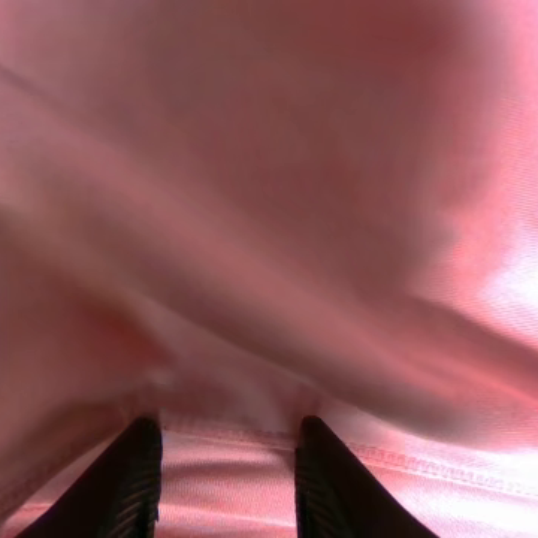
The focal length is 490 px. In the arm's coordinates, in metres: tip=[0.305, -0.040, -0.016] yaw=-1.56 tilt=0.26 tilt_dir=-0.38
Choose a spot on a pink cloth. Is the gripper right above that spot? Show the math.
Pink cloth: at (238, 215)
Spot straight below the gripper: (213, 442)
Offset right in the image ~ 0.004 m
Offset up in the image ~ 0.045 m
Image right, in the arm's axes = (cos(yaw), sin(yaw)) = (cos(-1.56), sin(-1.56)) = (0.011, -1.000)
Image up, in the arm's axes = (-sin(yaw), cos(yaw)) = (1.000, 0.011)
Move = offset right * image right + offset up * image up = 0.004 * (0.011, -1.000) + 0.045 * (1.000, 0.011) = (0.045, -0.004) m
Goal = tip + move = (0.305, -0.040) + (0.045, -0.004) = (0.350, -0.044) m
Length of the move = sqrt(0.045**2 + (-0.004)**2) = 0.045 m
Lined up (within 0.02 m)? 0.045 >= 0.02, so no
